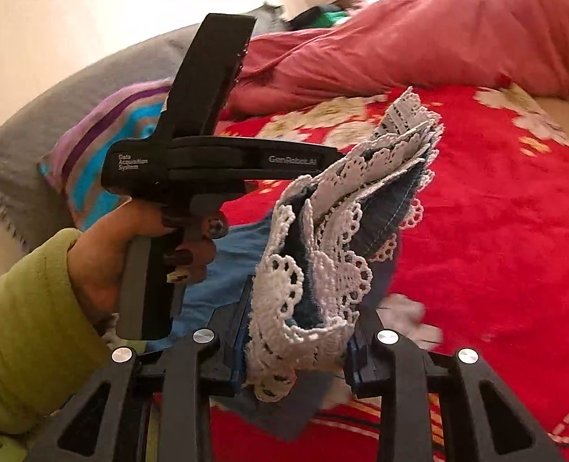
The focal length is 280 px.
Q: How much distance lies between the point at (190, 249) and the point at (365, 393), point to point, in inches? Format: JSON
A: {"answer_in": 5.1}
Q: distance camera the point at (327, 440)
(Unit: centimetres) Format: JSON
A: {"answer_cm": 14.0}
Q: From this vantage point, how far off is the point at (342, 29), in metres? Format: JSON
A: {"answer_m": 0.642}
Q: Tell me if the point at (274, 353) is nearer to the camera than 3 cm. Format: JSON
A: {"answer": false}
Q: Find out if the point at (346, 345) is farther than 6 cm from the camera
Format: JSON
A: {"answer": true}
